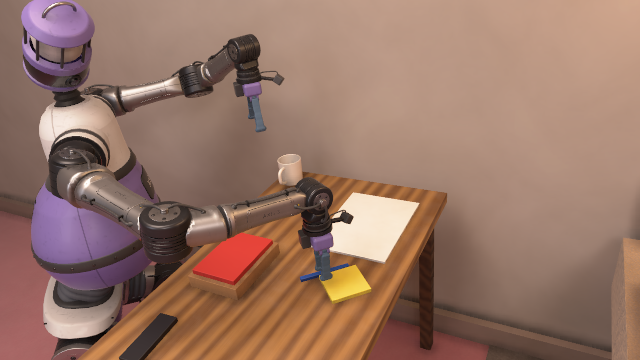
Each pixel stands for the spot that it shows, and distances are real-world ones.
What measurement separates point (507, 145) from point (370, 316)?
694mm

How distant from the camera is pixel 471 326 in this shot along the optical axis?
1764mm

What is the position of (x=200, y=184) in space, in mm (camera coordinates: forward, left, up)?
(2159, 531, -20)

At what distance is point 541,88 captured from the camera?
131.9 cm

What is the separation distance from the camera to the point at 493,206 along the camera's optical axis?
5.092ft

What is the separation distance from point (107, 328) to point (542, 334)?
56.72 inches

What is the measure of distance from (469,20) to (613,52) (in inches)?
14.22

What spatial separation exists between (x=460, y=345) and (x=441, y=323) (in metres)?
0.100

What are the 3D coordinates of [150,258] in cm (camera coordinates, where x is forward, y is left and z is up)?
(92.1, 32.1, -14.9)

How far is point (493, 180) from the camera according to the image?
151.0 cm

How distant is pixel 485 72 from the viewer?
53.80 inches

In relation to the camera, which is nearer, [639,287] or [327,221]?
[327,221]

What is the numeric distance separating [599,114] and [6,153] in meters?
2.983

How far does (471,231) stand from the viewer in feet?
5.359

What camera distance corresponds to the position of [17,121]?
2.602 m

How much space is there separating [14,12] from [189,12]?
1.022 meters

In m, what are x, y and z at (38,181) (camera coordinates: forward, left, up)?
(2.803, 1.624, -0.009)

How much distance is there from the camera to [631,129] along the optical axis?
1.266 m

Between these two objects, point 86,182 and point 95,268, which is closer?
point 86,182

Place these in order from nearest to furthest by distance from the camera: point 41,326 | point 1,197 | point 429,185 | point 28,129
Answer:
point 429,185 < point 41,326 < point 28,129 < point 1,197

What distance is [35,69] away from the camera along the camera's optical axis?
114.9cm

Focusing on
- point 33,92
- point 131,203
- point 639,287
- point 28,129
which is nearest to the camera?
point 131,203

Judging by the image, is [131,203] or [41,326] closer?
[131,203]
